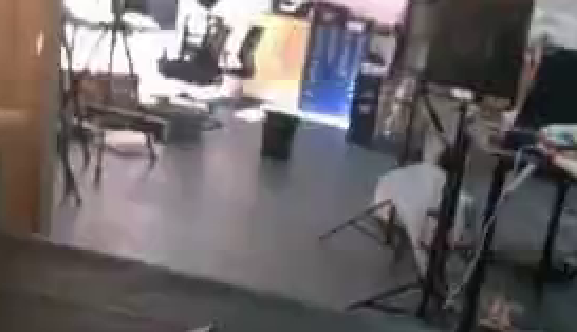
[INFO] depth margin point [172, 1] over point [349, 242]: 3.21 m
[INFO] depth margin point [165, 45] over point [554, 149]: 4.72 m
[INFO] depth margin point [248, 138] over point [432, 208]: 2.71 m
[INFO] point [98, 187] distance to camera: 3.80 m
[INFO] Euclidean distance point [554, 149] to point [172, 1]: 5.29 m
